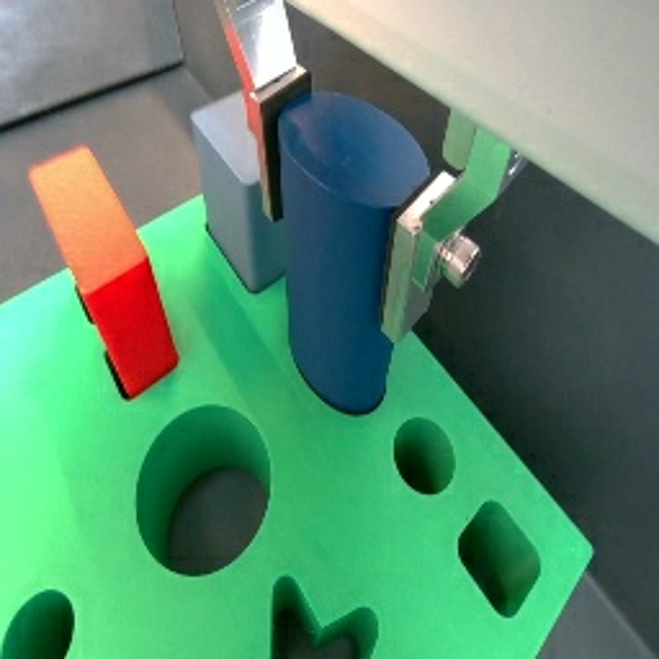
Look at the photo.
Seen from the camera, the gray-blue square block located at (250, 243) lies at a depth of 187 millimeters.
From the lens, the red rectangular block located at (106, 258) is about 143 millimeters away.
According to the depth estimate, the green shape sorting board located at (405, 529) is 157 millimeters from the camera.
